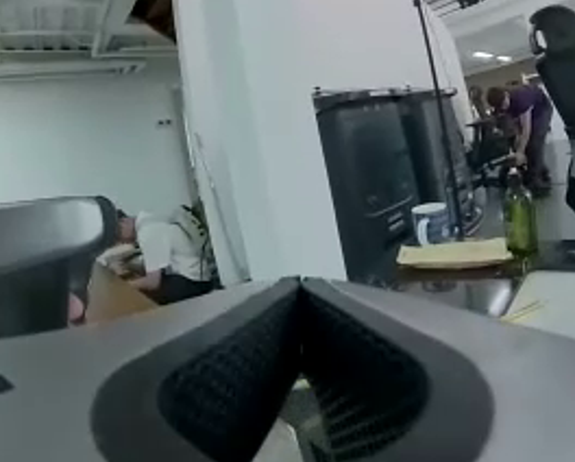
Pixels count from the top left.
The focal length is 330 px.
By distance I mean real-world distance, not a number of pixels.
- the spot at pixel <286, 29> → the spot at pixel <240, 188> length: 21.5 inches.
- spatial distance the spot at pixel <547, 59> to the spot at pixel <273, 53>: 41.2 inches.
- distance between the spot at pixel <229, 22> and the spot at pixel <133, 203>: 147.6 inches.
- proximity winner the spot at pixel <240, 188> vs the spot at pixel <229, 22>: The spot at pixel <229, 22>.
